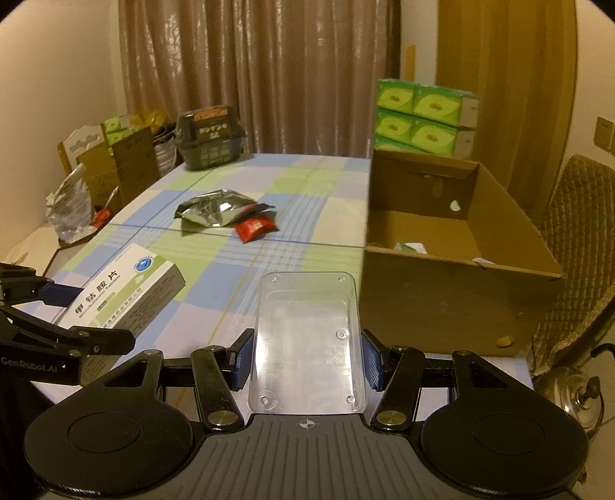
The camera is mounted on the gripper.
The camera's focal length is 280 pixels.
How far off is the open cardboard box @ 461,269 from the spot at 484,193 (millimetres)? No need to be exact. Digits only.

303

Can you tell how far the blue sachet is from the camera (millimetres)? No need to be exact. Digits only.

No blue sachet in view.

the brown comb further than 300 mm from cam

Not found.

At which pixel can you see the medicine box, and how far away, in millimetres?

123,292, 189 mm

How far is the spot at 289,142 from where the picture was taken (millimetres)? No need to be exact. Digits only.

1623

